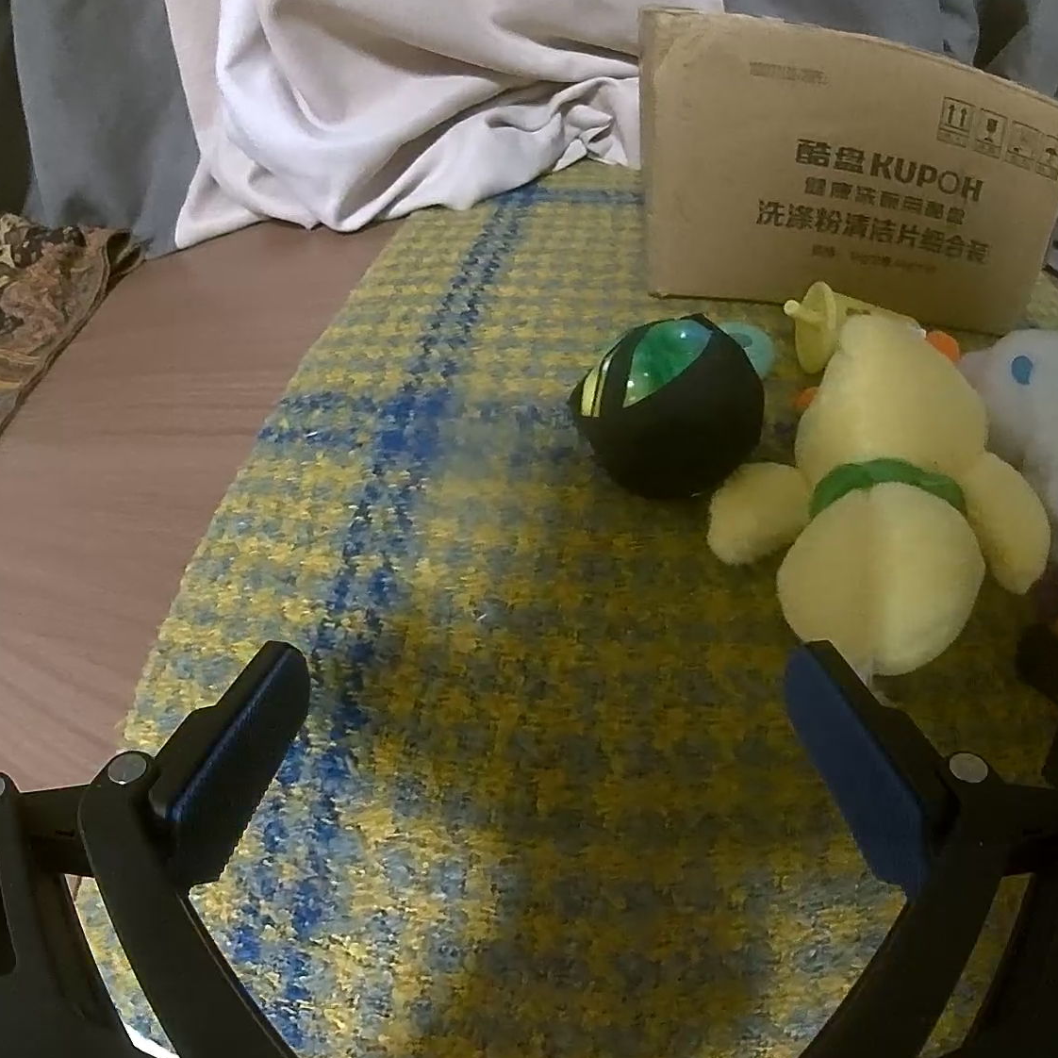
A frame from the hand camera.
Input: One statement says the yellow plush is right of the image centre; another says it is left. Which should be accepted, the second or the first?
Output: The first.
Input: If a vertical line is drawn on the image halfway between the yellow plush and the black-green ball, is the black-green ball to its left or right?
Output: Left.
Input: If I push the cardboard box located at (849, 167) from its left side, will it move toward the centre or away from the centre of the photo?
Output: Away from the centre.
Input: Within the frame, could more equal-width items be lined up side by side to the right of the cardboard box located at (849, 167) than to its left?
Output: No.
